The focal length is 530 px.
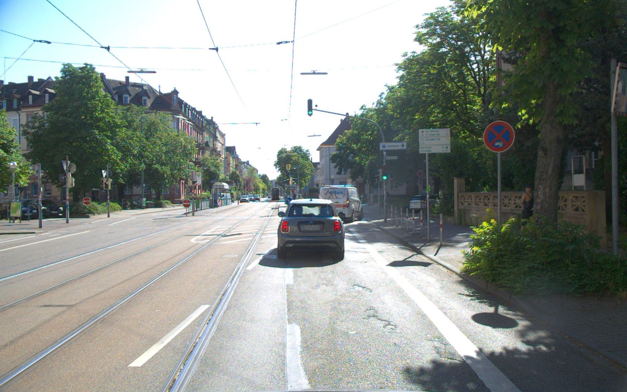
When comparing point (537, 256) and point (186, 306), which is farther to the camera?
point (537, 256)

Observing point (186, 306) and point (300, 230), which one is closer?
point (186, 306)

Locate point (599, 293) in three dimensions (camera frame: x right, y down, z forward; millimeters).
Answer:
(4043, 1386, 7600)

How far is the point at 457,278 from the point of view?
1011 centimetres

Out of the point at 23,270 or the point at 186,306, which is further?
the point at 23,270

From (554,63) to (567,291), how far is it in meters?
3.34

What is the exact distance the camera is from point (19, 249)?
1678 cm

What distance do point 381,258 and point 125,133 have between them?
47.7 meters

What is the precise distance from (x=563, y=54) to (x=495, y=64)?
1317 mm

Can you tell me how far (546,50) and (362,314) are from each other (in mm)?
5345

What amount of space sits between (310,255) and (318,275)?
3195 mm

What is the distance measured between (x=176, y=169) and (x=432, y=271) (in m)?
66.0

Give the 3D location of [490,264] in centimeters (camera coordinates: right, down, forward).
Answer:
(297, 119, 911)

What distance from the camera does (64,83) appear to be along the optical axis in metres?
47.8

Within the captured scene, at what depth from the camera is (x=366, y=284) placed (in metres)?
9.21

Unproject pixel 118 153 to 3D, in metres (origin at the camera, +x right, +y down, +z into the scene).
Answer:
(-18.85, -3.55, 49.69)

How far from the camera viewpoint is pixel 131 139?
55888 mm

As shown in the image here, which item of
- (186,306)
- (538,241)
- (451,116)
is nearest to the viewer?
(186,306)

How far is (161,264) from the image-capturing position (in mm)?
11612

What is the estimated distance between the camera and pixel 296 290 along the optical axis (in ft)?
27.4

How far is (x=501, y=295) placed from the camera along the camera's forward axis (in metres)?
8.44

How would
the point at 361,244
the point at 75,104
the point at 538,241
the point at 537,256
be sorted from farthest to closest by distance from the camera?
the point at 75,104 → the point at 361,244 → the point at 538,241 → the point at 537,256

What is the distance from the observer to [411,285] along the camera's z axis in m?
9.10
